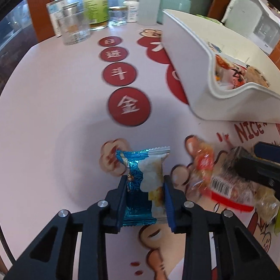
From this vantage point, how far off is the blue packet at (142, 172)?
A: 1.3 inches
B: 2.3 inches
C: 4.0 inches
Answer:
C
In this picture, how far from the camera is the table at (43, 121)?
A: 5.9 inches
B: 3.7 inches
Answer:
A
Going by depth from the camera, is the point at (229, 113) the nearer one relative to the point at (90, 215)?
A: Yes
B: No
Answer:
B
Depth to the point at (135, 253), please.
A: 6.8 inches
B: 3.9 inches
Answer:
B
Is the point at (32, 173) more in the foreground than the point at (122, 249)?
A: No
B: Yes
Answer:
A
Estimate how far from the lens the point at (220, 151) is.
A: 2.3 inches
B: 9.2 inches
C: 5.8 inches
D: 3.7 inches
Answer:
C
is the point at (212, 64) closer than 1.6 inches to the camera
A: No
B: Yes
Answer:
A
